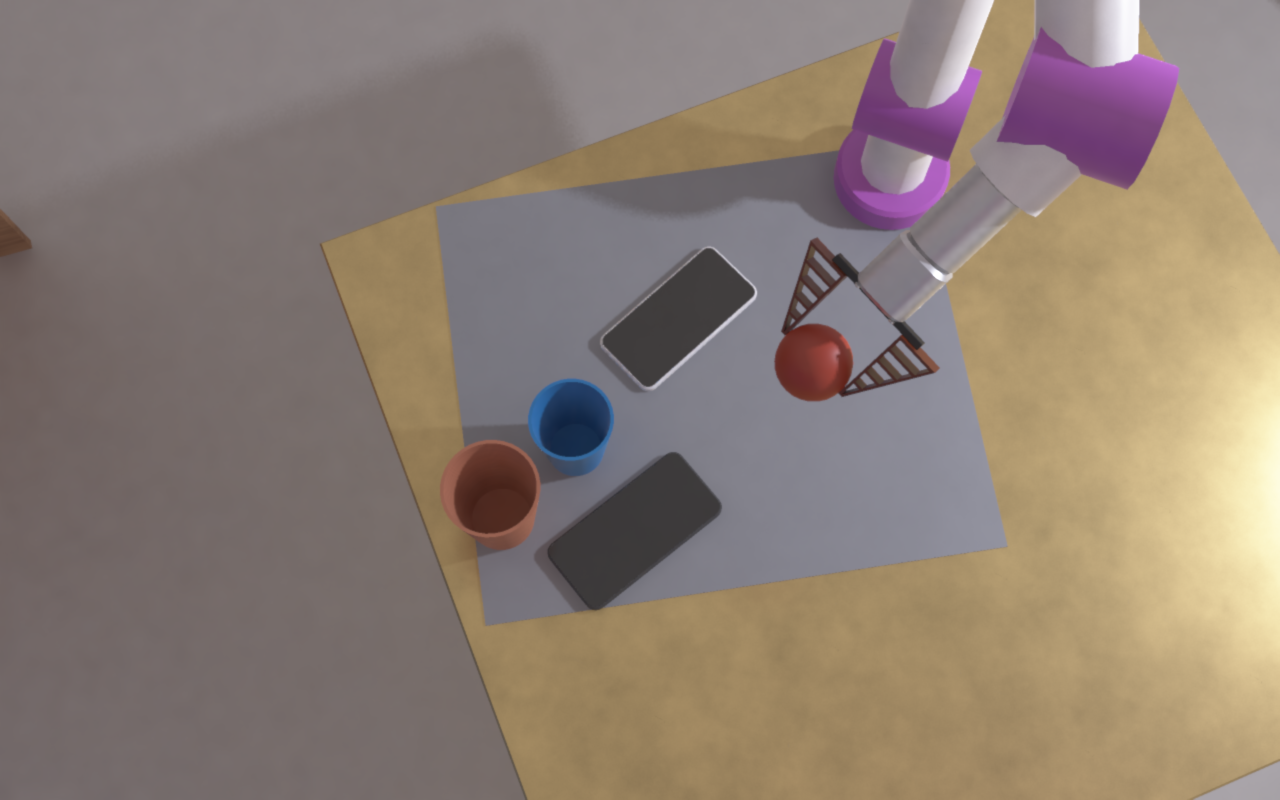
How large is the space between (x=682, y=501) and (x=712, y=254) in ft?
0.804

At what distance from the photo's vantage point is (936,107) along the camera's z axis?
1.245 meters

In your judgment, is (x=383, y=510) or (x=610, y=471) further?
(x=383, y=510)

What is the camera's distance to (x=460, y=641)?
2044 millimetres

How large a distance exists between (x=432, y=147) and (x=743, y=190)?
38.27 inches

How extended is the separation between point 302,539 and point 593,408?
91.7 centimetres

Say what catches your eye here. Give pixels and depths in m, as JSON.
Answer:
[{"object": "phone", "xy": [634, 530], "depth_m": 1.318}]

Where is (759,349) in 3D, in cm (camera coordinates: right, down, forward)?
(11.2, -4.8, 138.0)

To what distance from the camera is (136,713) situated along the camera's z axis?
2.015 metres

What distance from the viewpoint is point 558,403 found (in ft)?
4.287

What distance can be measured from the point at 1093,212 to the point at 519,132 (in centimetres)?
109.9

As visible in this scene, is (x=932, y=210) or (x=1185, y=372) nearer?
(x=932, y=210)

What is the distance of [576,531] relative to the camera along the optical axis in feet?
4.323

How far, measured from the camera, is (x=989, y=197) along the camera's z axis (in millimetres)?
962

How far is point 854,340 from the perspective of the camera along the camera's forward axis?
1.383 m

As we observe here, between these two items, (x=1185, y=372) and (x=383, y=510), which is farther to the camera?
(x=383, y=510)

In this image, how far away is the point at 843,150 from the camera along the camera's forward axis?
140.6cm

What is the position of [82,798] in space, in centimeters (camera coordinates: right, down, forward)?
(-75.3, 53.8, 198.0)
